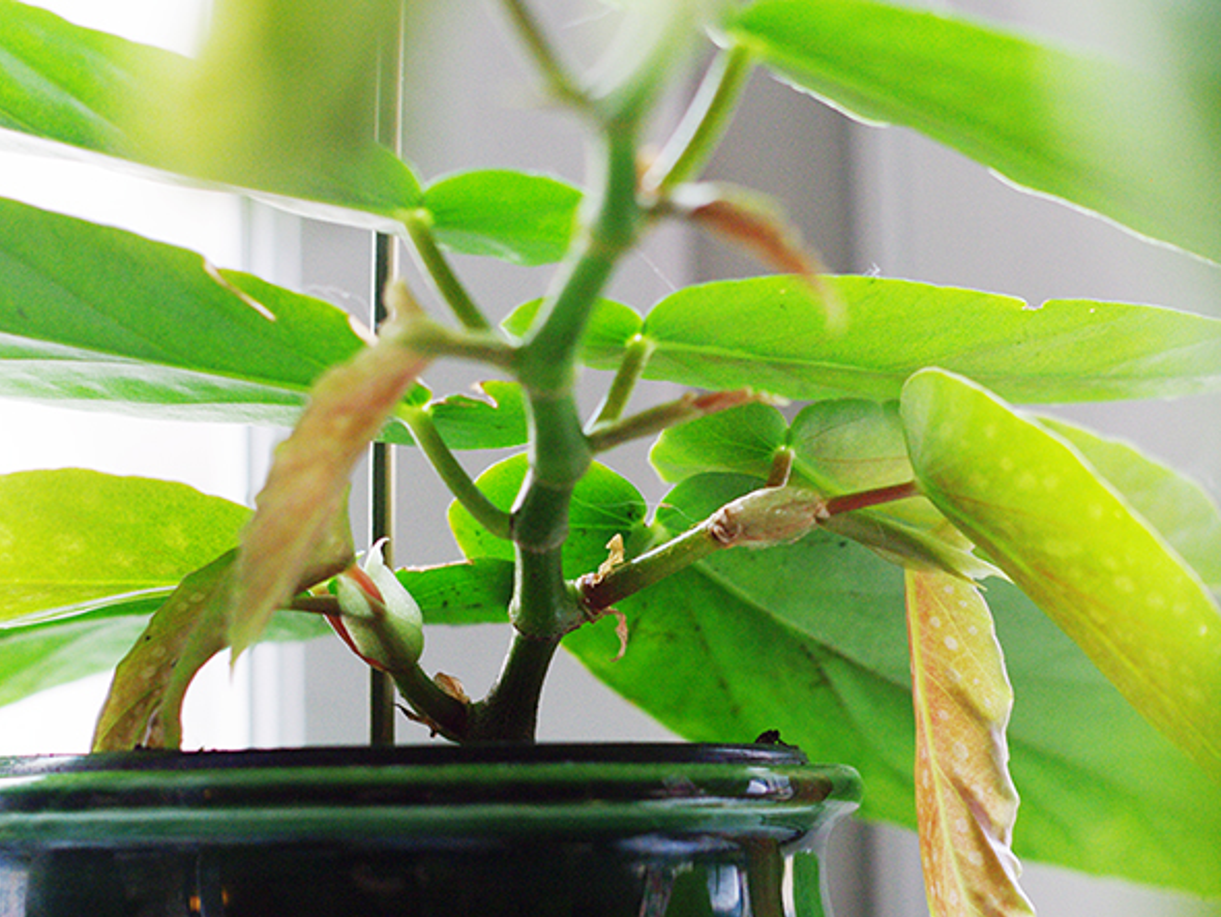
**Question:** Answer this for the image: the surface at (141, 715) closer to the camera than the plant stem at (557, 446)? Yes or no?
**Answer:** no

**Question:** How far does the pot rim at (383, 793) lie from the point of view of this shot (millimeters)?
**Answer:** roughly 231 millimeters

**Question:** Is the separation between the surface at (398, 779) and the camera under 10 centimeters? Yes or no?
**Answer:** no

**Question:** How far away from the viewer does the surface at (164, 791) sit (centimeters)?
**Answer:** roughly 23.4 centimeters

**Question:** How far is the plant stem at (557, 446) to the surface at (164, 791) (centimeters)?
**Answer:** roughly 7.6 centimeters

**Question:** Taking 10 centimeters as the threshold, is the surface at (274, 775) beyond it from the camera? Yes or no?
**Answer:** yes

